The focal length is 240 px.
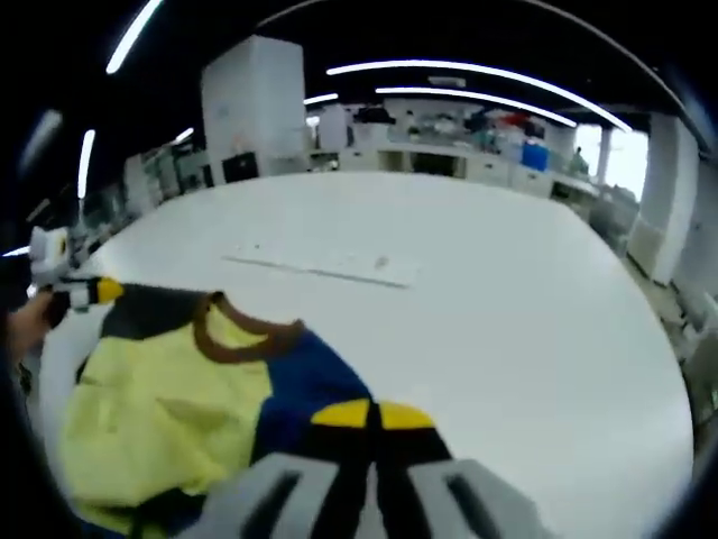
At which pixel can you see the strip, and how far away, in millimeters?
(324, 267), 279 millimeters

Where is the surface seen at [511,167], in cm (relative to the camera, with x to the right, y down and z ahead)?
(122.2, -104.6, 154.4)

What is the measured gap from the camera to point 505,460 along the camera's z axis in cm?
10.0

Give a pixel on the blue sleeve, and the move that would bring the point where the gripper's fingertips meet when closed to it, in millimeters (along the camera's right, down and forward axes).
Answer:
(310, 375), offset (-52, 4, 27)

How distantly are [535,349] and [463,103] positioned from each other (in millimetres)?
6605

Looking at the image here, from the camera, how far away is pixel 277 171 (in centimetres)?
238.7

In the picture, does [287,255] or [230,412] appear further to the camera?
[287,255]

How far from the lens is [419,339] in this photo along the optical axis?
0.618 feet

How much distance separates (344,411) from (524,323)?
188 millimetres

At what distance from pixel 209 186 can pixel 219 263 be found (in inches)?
131.39

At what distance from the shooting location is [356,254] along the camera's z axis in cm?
30.3

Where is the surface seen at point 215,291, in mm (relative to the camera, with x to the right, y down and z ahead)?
(-175, 1, 232)

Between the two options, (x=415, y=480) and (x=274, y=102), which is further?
(x=274, y=102)

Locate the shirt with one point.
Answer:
[156,405]

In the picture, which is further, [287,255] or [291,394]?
[287,255]

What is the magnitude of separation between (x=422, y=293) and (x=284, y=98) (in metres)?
3.189

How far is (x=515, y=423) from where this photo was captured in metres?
0.119

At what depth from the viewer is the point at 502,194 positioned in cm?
56.6

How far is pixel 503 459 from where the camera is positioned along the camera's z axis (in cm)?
10.1

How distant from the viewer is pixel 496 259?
281 millimetres
